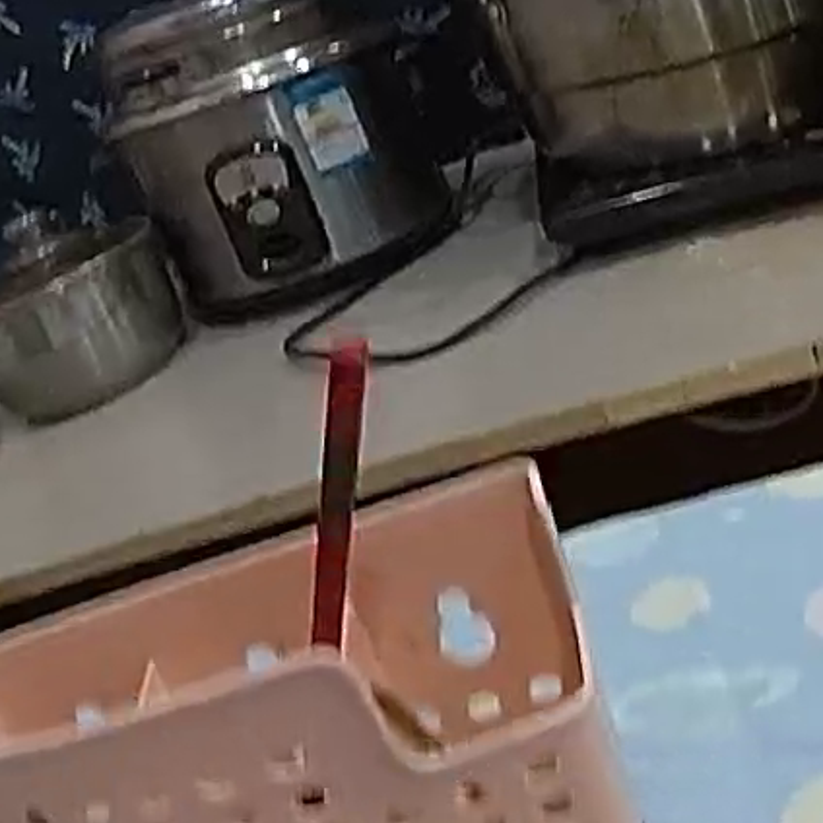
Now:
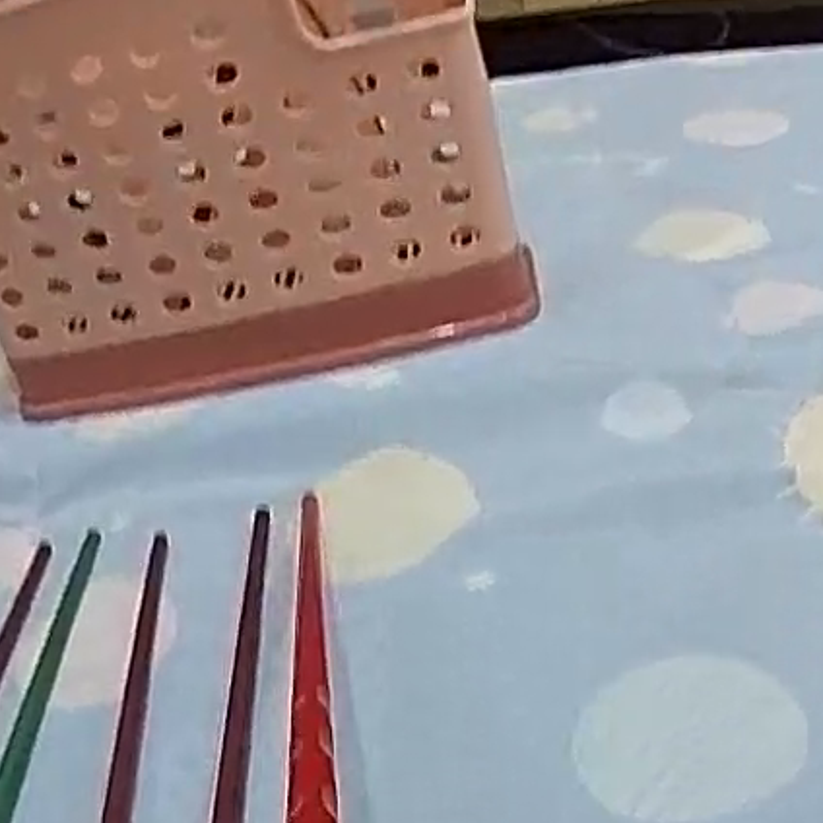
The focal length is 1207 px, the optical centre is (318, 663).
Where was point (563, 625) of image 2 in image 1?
out of view
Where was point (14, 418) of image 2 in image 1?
out of view
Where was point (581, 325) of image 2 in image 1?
out of view
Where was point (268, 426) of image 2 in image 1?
out of view
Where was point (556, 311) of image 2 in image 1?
out of view
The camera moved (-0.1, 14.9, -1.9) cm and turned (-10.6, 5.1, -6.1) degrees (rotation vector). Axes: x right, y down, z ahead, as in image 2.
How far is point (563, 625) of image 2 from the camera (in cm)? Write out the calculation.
In image 1: out of view, so can't triangulate
Depth ≈ 27.3 cm
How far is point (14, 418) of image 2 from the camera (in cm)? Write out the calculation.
In image 1: out of view, so can't triangulate
Depth ≈ 42.5 cm
